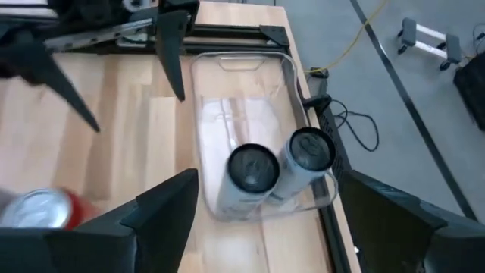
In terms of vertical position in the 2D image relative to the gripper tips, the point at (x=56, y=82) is further up.
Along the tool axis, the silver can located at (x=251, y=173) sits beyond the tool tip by 12.4 cm.
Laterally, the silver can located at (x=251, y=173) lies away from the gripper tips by 0.5 cm left.
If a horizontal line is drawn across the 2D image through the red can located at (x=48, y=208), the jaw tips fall above it.
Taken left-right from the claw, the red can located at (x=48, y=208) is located 20.2 cm left.
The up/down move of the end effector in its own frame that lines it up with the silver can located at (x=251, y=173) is 6.4 cm down.
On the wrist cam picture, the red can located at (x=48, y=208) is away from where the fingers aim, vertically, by 9.1 cm down.
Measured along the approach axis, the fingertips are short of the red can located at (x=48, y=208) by 10.0 cm.
